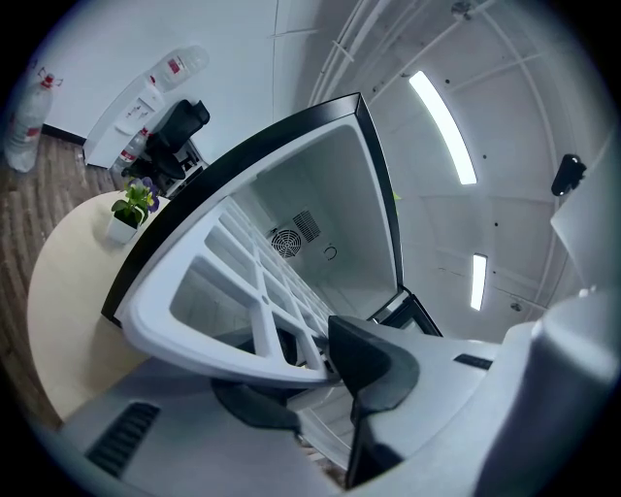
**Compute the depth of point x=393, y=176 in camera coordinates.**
Around 288.2 cm

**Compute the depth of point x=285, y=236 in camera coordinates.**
Around 37.8 cm

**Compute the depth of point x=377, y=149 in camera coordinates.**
Around 15.3 cm

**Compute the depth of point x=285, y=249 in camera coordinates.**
Around 39.3 cm

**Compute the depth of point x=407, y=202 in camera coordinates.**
Around 302.9 cm

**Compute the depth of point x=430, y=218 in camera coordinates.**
Around 267.0 cm

